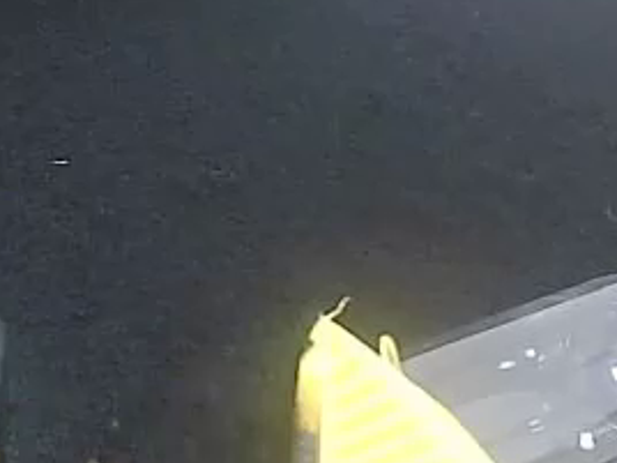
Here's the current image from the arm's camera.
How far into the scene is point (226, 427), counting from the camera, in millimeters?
Point (226, 427) sits about 229 millimeters away.

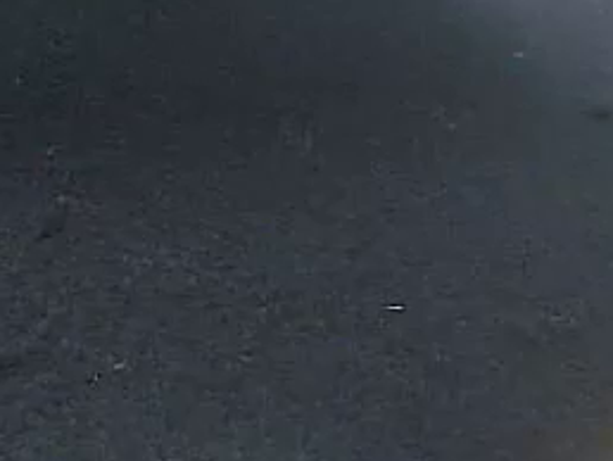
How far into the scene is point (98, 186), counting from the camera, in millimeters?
Point (98, 186) sits about 289 millimeters away.

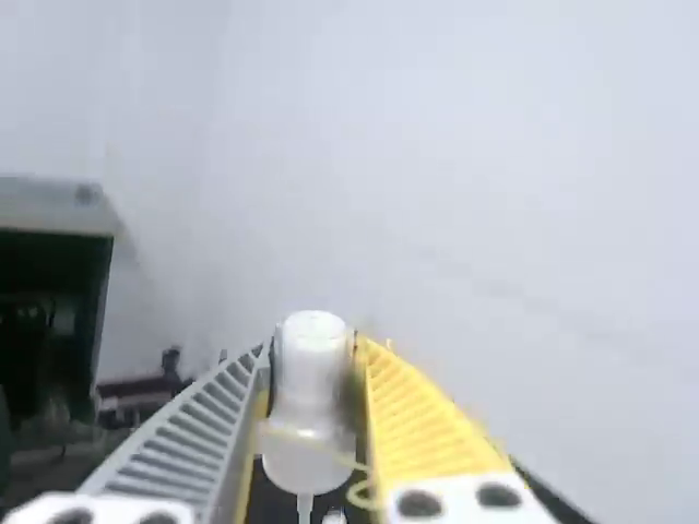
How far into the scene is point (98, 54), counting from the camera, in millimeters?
Point (98, 54) sits about 1636 millimeters away.

